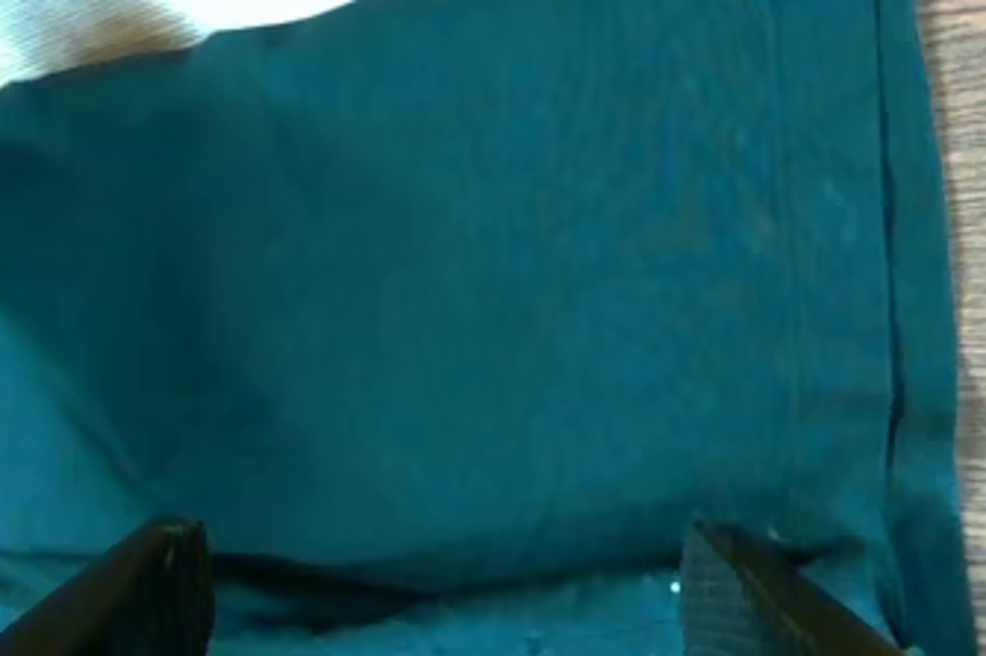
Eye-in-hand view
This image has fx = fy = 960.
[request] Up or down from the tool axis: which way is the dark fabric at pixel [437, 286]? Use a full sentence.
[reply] For pointing at the dark fabric at pixel [437, 286], the required vertical shift in the gripper's own frame is down.
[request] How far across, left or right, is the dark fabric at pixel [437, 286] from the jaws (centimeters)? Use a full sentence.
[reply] The side-to-side move that centers the gripper on the dark fabric at pixel [437, 286] is 0.3 cm left.
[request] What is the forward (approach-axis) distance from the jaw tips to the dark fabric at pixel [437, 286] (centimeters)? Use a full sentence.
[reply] Measured along the approach axis, the fingertips are short of the dark fabric at pixel [437, 286] by 16.8 cm.
